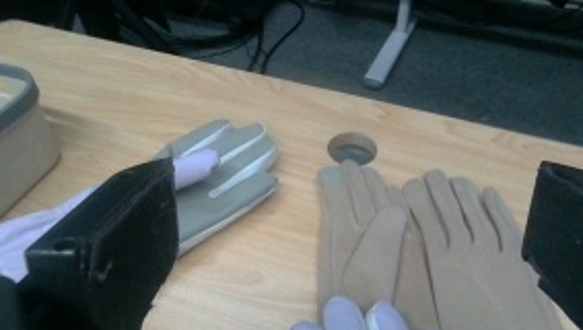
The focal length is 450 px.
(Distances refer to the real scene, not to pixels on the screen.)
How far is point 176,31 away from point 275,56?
0.39m

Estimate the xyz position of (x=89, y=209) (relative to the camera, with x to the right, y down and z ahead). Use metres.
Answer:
(-0.032, 0.007, 0.072)

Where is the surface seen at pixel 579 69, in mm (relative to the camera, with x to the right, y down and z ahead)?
(1061, -353, 1601)

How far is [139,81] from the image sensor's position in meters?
0.54

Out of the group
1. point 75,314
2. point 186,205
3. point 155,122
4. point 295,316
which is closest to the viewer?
point 75,314

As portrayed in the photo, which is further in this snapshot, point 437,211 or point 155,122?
point 155,122

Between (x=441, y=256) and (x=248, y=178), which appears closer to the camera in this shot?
(x=441, y=256)

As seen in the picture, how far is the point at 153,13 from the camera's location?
59.92 inches

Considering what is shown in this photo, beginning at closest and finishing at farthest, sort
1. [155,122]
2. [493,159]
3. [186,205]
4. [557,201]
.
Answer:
[557,201] → [186,205] → [493,159] → [155,122]

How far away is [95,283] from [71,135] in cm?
46.2

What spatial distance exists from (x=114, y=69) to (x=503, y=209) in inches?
18.40

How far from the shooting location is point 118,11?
1402 mm

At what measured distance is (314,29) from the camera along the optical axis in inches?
70.82

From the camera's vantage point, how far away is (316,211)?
0.40 m

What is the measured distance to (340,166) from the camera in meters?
0.42

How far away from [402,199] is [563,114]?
1.31m

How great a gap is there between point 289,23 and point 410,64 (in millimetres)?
538

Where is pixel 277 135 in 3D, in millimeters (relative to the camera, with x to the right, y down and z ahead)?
(-14, -31, 469)

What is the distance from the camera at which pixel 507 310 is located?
1.014 ft

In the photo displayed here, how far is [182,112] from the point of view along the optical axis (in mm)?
500

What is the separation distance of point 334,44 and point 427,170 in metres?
1.38

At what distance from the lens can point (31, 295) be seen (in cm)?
6.3

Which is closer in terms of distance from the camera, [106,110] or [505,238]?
[505,238]
